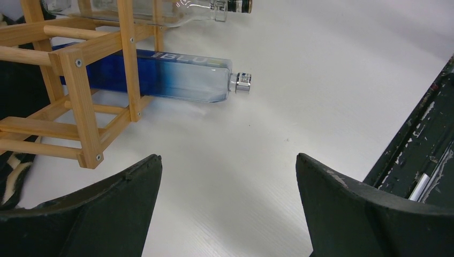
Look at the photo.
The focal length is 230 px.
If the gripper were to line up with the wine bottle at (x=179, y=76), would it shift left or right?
Compared with the jaws, the wine bottle at (x=179, y=76) is off to the left.

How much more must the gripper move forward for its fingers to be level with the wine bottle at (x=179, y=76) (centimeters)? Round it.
For the fingertips to be even with the wine bottle at (x=179, y=76), the arm must advance 21 centimeters.

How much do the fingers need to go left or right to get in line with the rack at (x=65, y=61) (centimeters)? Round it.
Taken left-right from the claw, the rack at (x=65, y=61) is located 14 centimeters to the left.

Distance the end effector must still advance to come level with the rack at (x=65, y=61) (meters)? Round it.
To be level with the rack at (x=65, y=61), the gripper must still advance 0.09 meters.

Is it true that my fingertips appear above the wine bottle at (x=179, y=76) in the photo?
No.

